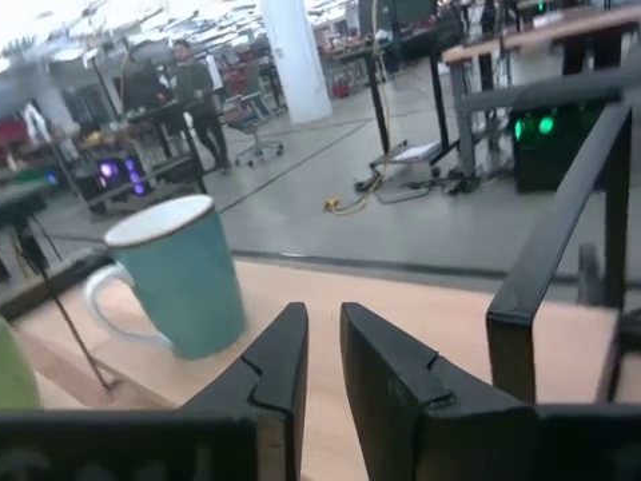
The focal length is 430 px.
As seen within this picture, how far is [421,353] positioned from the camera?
0.078 metres

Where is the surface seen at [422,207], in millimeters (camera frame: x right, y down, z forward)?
(614, -199, 2713)

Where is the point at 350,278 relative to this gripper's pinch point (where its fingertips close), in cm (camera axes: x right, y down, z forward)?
(2.7, 1.7, 30.9)

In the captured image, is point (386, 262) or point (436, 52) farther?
point (436, 52)

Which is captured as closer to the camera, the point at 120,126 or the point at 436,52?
the point at 436,52

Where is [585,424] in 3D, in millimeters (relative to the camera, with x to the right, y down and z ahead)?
(21, 15, 37)

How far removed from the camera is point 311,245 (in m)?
2.637

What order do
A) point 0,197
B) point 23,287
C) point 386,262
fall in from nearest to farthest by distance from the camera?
point 23,287, point 0,197, point 386,262

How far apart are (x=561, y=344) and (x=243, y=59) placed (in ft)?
16.586

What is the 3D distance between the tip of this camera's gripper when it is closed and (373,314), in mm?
16

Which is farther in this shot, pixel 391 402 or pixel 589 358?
pixel 589 358

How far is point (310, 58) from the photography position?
4768 mm

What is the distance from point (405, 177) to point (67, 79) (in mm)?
3434

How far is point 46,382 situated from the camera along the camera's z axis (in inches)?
17.95

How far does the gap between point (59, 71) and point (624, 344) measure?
4.977 metres

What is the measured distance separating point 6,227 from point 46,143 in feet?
12.866

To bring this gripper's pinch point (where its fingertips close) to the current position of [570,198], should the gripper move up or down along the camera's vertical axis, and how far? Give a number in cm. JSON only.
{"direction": "up", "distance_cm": 3.4}

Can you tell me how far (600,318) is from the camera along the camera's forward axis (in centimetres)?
28.9

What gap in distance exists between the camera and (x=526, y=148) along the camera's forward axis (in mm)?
2485

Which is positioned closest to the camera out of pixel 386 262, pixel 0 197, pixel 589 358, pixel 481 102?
pixel 589 358

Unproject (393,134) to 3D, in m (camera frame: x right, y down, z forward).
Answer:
(0.636, -0.945, 3.940)

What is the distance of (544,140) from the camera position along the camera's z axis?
7.970ft

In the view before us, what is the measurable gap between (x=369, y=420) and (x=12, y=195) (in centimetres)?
116.7

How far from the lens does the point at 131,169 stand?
4.420m

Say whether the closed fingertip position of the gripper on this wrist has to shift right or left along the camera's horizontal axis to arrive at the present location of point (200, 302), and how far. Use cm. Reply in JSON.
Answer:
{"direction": "left", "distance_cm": 9.9}

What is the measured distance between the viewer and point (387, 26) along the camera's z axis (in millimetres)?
2898

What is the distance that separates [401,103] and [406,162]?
1.210 meters
